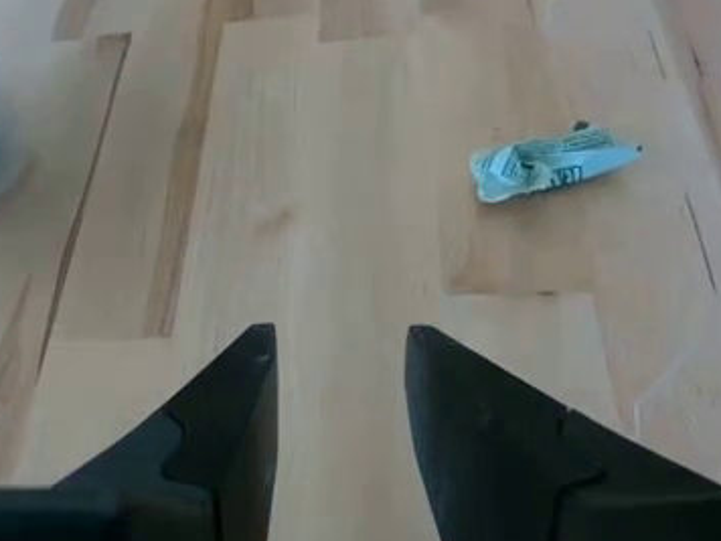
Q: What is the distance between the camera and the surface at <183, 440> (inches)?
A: ~2.6 in
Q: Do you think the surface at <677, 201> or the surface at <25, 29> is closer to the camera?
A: the surface at <677, 201>
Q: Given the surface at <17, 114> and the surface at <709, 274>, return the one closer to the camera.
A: the surface at <709, 274>
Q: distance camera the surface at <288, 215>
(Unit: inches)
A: ~9.0 in
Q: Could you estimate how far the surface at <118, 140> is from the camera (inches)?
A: ~10.0 in
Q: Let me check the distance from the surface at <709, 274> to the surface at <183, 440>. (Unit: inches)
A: ~7.3 in
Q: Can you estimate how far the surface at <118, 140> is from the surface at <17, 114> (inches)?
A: ~2.2 in
